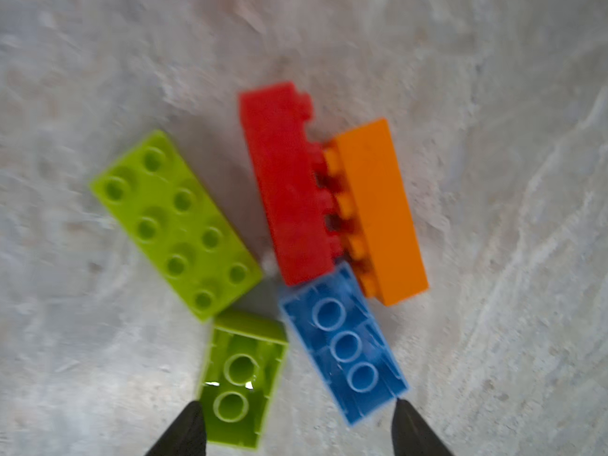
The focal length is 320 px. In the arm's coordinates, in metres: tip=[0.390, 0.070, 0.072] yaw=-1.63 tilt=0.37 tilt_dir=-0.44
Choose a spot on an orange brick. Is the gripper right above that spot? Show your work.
Orange brick: at (362, 163)
Where the gripper would land: (283, 355)
Gap right in the image ≈ 0.027 m
Gap up in the image ≈ 0.072 m
Image right, in the arm's axes = (cos(yaw), sin(yaw)) = (cos(-1.63), sin(-1.63)) = (-0.059, -0.998)
Image up, in the arm's axes = (-sin(yaw), cos(yaw)) = (0.998, -0.059)
Move = gap right * image right + gap up * image up = 0.027 * (-0.059, -0.998) + 0.072 * (0.998, -0.059) = (0.070, -0.031) m
Target = tip + move = (0.390, 0.070) + (0.070, -0.031) = (0.460, 0.039) m
Distance to move = sqrt(0.070^2 + (-0.031)^2) = 0.077 m
Lined up (within 0.02 m)? 0.077 >= 0.02, so no
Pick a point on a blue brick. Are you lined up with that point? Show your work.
Blue brick: at (324, 308)
Where the gripper would land: (283, 355)
Gap right in the image ≈ 0.017 m
Gap up in the image ≈ 0.017 m
Image right, in the arm's axes = (cos(yaw), sin(yaw)) = (cos(-1.63), sin(-1.63)) = (-0.059, -0.998)
Image up, in the arm's axes = (-sin(yaw), cos(yaw)) = (0.998, -0.059)
Move = gap right * image right + gap up * image up = 0.017 * (-0.059, -0.998) + 0.017 * (0.998, -0.059) = (0.016, -0.018) m
Target = tip + move = (0.390, 0.070) + (0.016, -0.018) = (0.406, 0.052) m
Distance to move = sqrt(0.016^2 + (-0.018)^2) = 0.024 m
Lined up (within 0.02 m)? 0.024 >= 0.02, so no
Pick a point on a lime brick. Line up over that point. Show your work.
Lime brick: at (149, 189)
Where the gripper would land: (283, 355)
Gap right in the image ≈ -0.050 m
Gap up in the image ≈ 0.062 m
Image right, in the arm's axes = (cos(yaw), sin(yaw)) = (cos(-1.63), sin(-1.63)) = (-0.059, -0.998)
Image up, in the arm's axes = (-sin(yaw), cos(yaw)) = (0.998, -0.059)
Move = gap right * image right + gap up * image up = -0.050 * (-0.059, -0.998) + 0.062 * (0.998, -0.059) = (0.065, 0.046) m
Target = tip + move = (0.390, 0.070) + (0.065, 0.046) = (0.455, 0.116) m
Distance to move = sqrt(0.065^2 + 0.046^2) = 0.080 m
Already lined up (within 0.02 m)? 0.080 >= 0.02, so no
